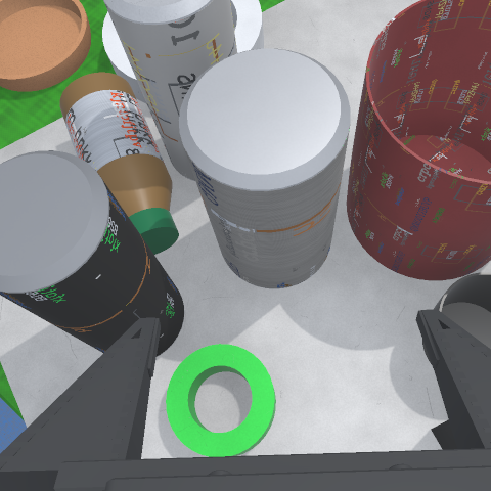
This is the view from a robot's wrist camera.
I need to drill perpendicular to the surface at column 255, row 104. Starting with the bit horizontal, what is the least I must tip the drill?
Around 90°
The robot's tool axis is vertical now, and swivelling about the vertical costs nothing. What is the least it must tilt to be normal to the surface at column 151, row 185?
Around 46°
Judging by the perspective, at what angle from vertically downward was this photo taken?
Around 24°
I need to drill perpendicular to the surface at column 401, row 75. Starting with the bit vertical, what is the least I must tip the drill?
Around 89°
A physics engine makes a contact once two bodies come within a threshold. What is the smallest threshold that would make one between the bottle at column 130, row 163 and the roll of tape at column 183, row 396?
Around 6.5 cm
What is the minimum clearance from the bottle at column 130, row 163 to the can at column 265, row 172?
Around 2.1 cm
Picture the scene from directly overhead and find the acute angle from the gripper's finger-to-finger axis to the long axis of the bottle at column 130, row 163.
Around 68°
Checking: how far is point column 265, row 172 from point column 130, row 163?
Around 12.2 cm
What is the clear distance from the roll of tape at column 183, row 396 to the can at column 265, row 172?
Around 3.8 cm
